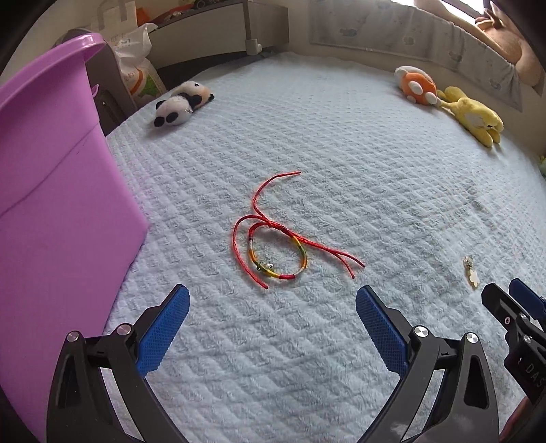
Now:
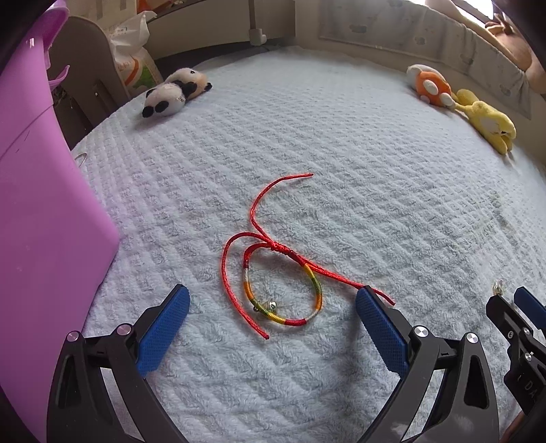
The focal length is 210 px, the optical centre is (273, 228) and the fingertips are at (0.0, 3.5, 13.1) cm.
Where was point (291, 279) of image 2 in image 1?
[284, 247]
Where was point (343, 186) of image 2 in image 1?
[324, 180]
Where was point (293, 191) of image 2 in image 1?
[284, 185]
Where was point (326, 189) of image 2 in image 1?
[311, 183]
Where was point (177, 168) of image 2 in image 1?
[192, 170]
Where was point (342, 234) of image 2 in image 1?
[322, 215]
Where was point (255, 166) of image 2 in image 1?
[256, 167]
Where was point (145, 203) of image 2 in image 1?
[167, 198]
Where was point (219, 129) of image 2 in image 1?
[224, 137]
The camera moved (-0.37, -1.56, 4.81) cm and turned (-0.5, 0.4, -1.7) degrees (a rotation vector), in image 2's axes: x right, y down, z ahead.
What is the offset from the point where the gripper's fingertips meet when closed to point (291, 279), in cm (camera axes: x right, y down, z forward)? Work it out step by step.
Same point in image 1: (284, 247)
Lens distortion: small
Corrected for the turn = (284, 247) rotated by (0.5, -0.4, 1.7) degrees = (282, 245)
Parallax in y = 245 - 279 = -34 px
Pixels from centre = 245 - 228 = 17 px
Depth = (focal length × move down - pixels from centre × move ahead) / parallax = (210 × (-1.56) - 17 × 4.81) / (-34) = (-327.6 - 81.77) / (-34) = -409.37 / (-34) = 12.0 cm
Right of the camera = (x - centre x) × depth / focal length = (291 - 273) × 12.0 / 210 = 1.0 cm
Down from the camera = (y - centre y) × depth / focal length = (279 - 228) × 12.0 / 210 = 2.9 cm
From the fingertips = (right, down, depth) - fingertips = (1.0, 2.9, 12.0) - (0.0, 3.5, 13.1) = (1.0, -0.6, -1.1) cm
Would closing now pinch that exact spot? yes
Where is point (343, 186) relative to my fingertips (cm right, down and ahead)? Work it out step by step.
Same point in image 1: (324, 180)
Lens distortion: small
Corrected for the turn = (324, 180) rotated by (0.5, -0.4, 1.7) degrees = (324, 180)
Parallax in x = 324 - 343 = -19 px
Pixels from centre = 324 - 273 = 51 px
Depth = (focal length × move right - pixels from centre × move ahead) / parallax = (210 × (-0.37) - 51 × 4.81) / (-19) = (-77.7 - 245.31) / (-19) = -323.01 / (-19) = 17.0 cm
Right of the camera ≈ 6.0 cm
Down from the camera ≈ -3.6 cm
From the fingertips = (right, down, depth) - fingertips = (6.0, -3.6, 17.0) - (0.0, 3.5, 13.1) = (6.0, -7.1, 3.9) cm
Would closing now pinch that exact spot? no
